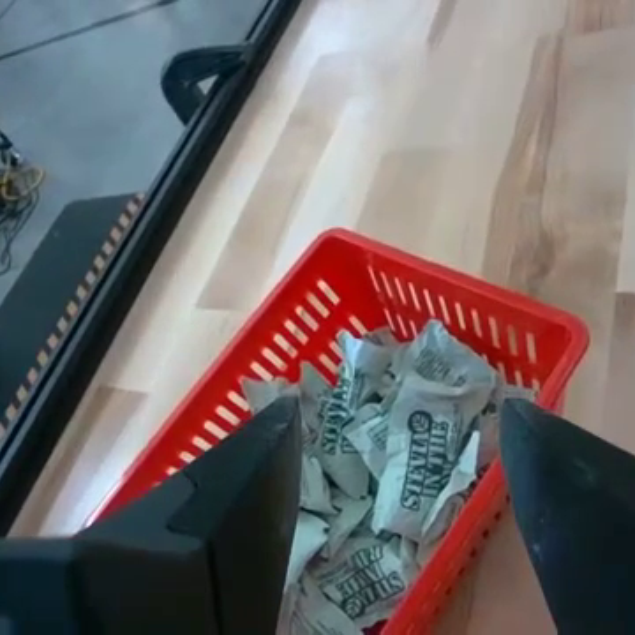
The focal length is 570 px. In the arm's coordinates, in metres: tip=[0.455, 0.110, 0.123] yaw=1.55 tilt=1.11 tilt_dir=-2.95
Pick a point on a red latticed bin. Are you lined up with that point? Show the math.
Red latticed bin: pixel (358, 288)
Going straight down, the gripper lands at: (469, 521)
Offset right in the picture ≈ -0.035 m
Offset up in the picture ≈ 0.108 m
Picture right, in the arm's axes = (cos(yaw), sin(yaw)) = (cos(1.55), sin(1.55)) = (0.021, 1.000)
Picture up, in the arm's axes = (-sin(yaw), cos(yaw)) = (-1.000, 0.021)
Move = offset right × picture right + offset up × picture up = -0.035 × (0.021, 1.000) + 0.108 × (-1.000, 0.021) = (-0.109, -0.033) m
Goal = tip + move = (0.455, 0.110) + (-0.109, -0.033) = (0.346, 0.077) m
Length of the move = √((-0.109)² + (-0.033)²) = 0.114 m
Lined up (within 0.02 m)? 0.114 ≥ 0.02, so no
